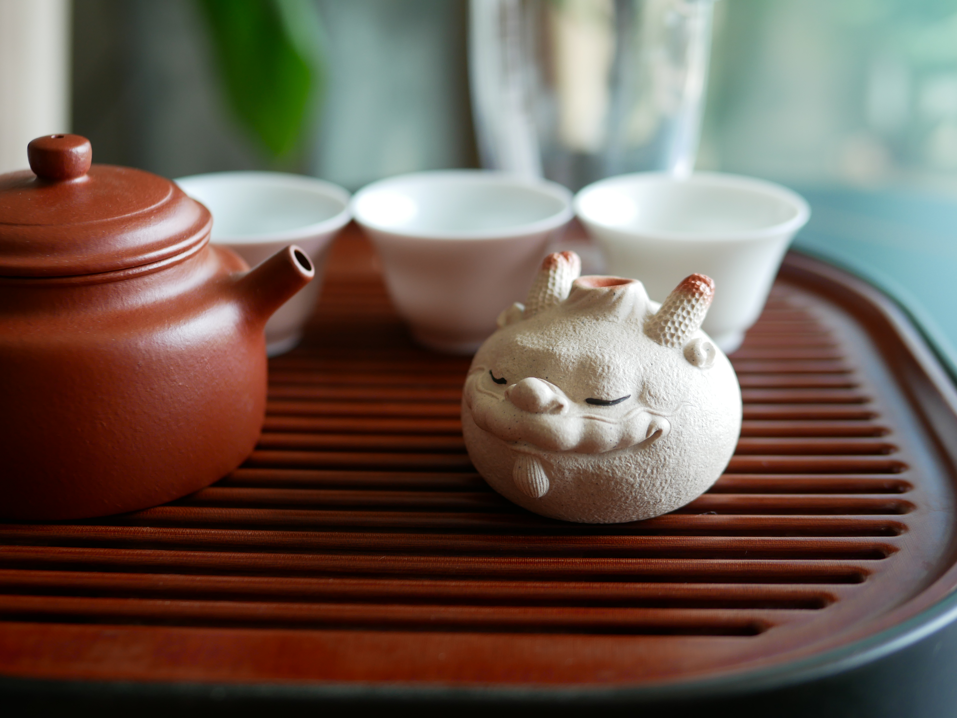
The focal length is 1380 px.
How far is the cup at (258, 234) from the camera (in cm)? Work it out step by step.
Endpoints: (269, 172), (269, 356)
Actual size ≈ 5.3 cm
Size in pixels = 356 − 172 = 184 px
Distance = focal length × actual size ÷ size in pixels = 1380 × 5.3 ÷ 184 = 39.8 cm
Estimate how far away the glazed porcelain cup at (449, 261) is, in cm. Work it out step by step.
Endpoints: (353, 214), (573, 214)
Actual size ≈ 6.4 cm
Size in pixels = 573 − 353 = 220 px
Distance = focal length × actual size ÷ size in pixels = 1380 × 6.4 ÷ 220 = 40.1 cm
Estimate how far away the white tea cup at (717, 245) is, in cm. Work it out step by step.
Endpoints: (581, 190), (761, 310)
Actual size ≈ 6.2 cm
Size in pixels = √((761 − 581)² + (310 − 190)²) = 216 px
Distance = focal length × actual size ÷ size in pixels = 1380 × 6.2 ÷ 216 = 39.6 cm
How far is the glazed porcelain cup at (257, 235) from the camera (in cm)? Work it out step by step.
Endpoints: (270, 172), (270, 356)
Actual size ≈ 5.3 cm
Size in pixels = 356 − 172 = 184 px
Distance = focal length × actual size ÷ size in pixels = 1380 × 5.3 ÷ 184 = 39.8 cm
